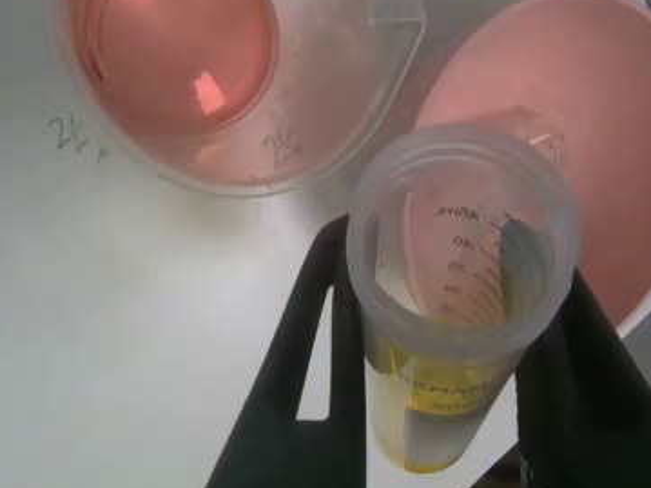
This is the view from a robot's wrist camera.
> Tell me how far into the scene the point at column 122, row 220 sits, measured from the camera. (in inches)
9.3 inches
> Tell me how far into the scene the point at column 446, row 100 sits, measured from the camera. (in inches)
10.2 inches
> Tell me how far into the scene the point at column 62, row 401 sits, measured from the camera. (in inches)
9.7 inches
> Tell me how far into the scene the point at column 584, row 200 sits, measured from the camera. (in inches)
11.0 inches
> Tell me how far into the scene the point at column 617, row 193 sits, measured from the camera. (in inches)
10.5 inches
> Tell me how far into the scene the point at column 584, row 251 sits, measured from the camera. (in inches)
10.8 inches
